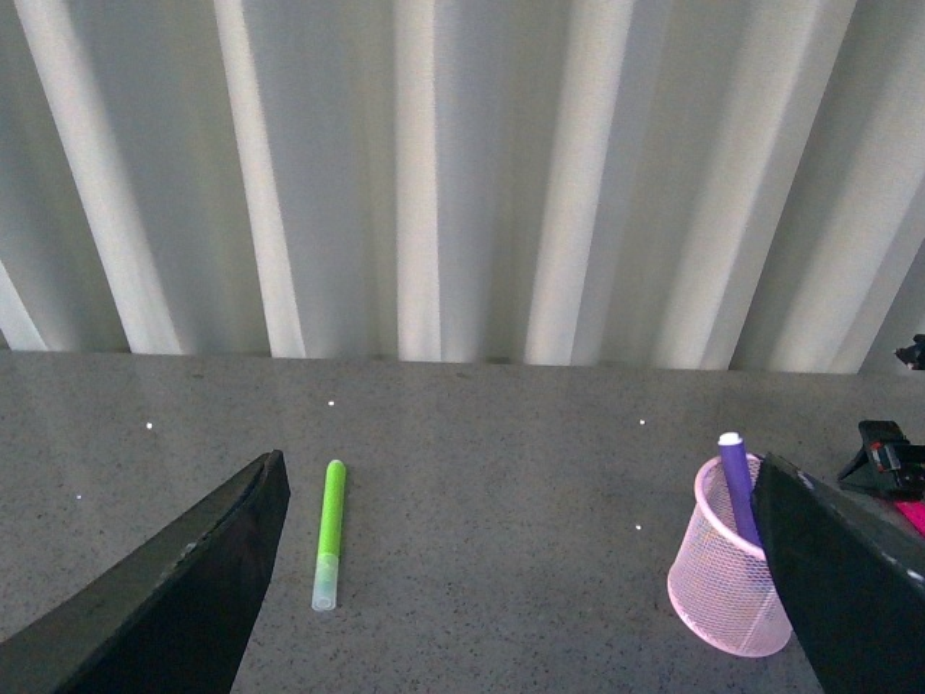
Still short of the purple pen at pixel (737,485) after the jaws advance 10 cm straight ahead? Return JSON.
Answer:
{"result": true}
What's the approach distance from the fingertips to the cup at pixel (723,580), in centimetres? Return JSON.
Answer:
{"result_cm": 15.7}
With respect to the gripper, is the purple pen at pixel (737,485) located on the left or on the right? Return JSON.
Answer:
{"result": "right"}
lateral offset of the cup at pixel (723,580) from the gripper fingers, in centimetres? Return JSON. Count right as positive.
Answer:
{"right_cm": 15.1}
